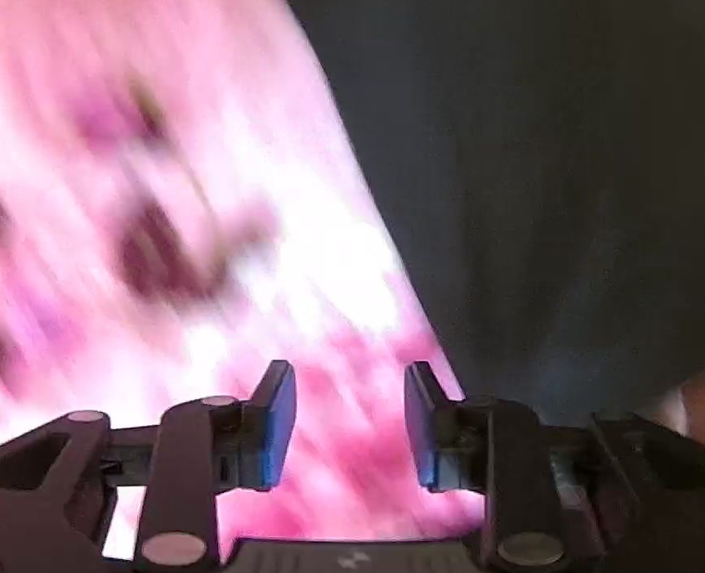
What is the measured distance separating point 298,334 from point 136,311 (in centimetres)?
6.6

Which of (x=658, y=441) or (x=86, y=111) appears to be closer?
(x=658, y=441)

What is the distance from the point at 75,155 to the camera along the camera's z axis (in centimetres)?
23.9

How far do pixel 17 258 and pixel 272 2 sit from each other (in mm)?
161

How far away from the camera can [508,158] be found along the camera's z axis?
26.0 centimetres

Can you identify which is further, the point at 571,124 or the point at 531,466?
the point at 571,124

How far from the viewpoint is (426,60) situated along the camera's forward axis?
26.1cm

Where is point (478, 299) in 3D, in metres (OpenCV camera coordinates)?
(0.053, 0.006, 0.254)

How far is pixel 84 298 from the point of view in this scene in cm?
23.2

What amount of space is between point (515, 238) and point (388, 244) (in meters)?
0.06

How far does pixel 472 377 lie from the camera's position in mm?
250

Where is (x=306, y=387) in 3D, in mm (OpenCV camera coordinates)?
(-18, 40, 240)

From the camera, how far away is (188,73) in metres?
0.25

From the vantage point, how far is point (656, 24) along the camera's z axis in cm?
28.2

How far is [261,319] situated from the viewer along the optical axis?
24.0 centimetres

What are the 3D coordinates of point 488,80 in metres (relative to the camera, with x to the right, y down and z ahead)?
(0.062, -0.092, 0.262)

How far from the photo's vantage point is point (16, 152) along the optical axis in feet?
0.77

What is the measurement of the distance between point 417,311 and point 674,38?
212mm

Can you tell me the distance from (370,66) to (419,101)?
2.7 cm

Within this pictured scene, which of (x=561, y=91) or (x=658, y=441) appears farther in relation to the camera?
(x=561, y=91)

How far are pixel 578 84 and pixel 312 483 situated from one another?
0.22 metres
